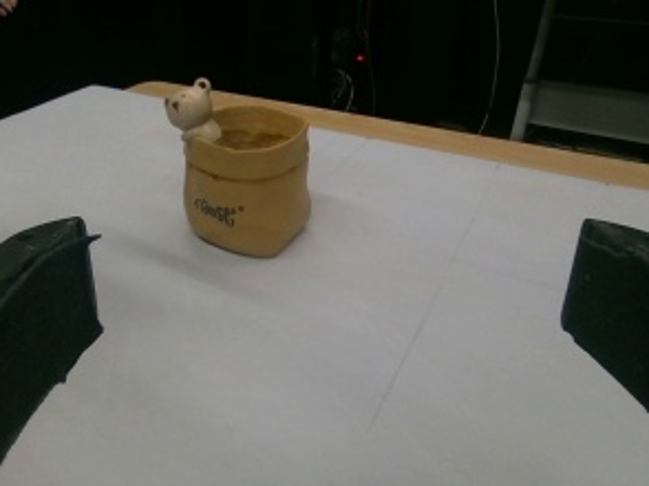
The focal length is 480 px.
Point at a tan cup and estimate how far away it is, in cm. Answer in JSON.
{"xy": [248, 204], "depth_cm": 28.6}
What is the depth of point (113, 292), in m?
0.29
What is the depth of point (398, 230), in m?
0.33
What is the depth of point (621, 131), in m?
1.50
